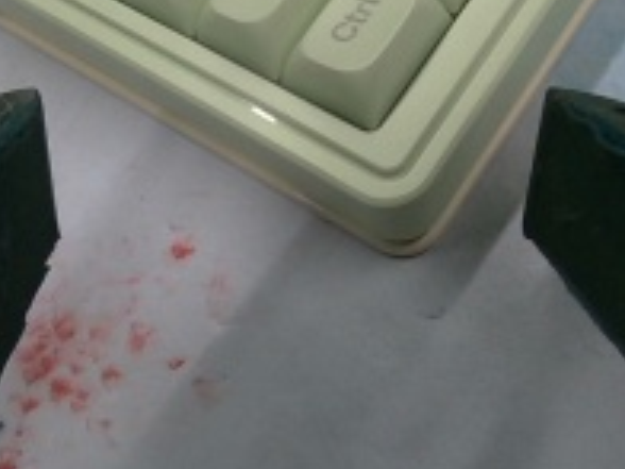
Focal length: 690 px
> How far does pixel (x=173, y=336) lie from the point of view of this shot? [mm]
125 millimeters
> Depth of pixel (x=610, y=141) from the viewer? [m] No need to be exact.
0.09 meters
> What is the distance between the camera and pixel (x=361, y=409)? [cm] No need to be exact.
11 centimeters
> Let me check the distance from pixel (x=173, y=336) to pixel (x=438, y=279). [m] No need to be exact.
0.05 meters
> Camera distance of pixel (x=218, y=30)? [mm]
111 millimeters
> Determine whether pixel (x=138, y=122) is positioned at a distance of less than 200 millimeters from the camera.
yes
